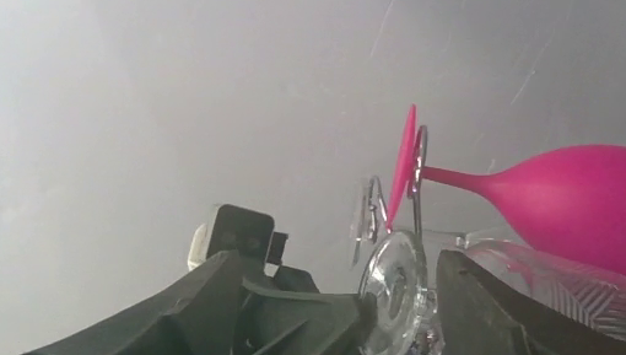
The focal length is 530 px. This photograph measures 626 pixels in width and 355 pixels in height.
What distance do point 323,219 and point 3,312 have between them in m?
0.44

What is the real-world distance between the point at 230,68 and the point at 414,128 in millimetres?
391

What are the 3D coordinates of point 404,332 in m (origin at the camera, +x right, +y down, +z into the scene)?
(0.034, 0.057, 0.194)

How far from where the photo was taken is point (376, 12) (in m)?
0.62

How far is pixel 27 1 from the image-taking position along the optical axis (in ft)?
2.00

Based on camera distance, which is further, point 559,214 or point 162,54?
point 162,54

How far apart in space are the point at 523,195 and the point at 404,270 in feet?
0.41

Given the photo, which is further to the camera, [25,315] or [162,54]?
[25,315]

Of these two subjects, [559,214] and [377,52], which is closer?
[559,214]

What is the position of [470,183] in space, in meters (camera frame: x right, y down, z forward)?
(0.093, 0.004, 0.306)

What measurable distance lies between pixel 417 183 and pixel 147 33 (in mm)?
443

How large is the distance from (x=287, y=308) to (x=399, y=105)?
0.43m

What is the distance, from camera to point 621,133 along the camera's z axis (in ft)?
2.11

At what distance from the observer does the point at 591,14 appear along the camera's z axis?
2.031ft

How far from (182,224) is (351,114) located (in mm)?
256

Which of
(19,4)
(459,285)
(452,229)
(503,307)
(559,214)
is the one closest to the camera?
(503,307)

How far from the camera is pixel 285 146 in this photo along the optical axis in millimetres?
661

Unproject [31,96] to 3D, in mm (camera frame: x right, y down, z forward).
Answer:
(-328, -94, 641)

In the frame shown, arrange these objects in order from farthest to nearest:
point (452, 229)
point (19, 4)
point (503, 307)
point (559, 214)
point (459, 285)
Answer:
point (452, 229), point (19, 4), point (559, 214), point (459, 285), point (503, 307)

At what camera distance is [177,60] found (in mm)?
631

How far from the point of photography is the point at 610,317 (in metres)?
0.21

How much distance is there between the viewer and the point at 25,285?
27.96 inches

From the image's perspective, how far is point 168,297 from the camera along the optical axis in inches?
4.06
